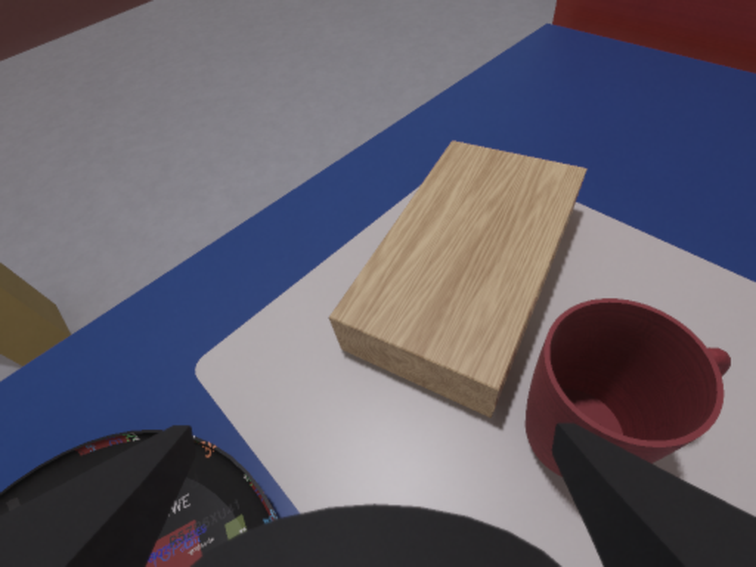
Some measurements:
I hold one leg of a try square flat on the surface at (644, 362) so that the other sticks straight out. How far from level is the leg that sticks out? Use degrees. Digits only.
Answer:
3
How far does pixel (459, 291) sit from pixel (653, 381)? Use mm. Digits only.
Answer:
117
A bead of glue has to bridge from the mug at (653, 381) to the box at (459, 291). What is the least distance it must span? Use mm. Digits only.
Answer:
14
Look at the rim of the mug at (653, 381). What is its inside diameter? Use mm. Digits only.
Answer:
66
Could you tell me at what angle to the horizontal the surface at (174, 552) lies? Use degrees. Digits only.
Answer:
0
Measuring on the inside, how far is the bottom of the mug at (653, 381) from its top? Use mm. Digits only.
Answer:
92
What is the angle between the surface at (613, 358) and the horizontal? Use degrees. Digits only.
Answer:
86
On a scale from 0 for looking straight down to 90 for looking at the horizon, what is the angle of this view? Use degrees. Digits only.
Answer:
38
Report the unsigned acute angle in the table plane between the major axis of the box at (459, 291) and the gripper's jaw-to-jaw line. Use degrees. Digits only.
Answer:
61
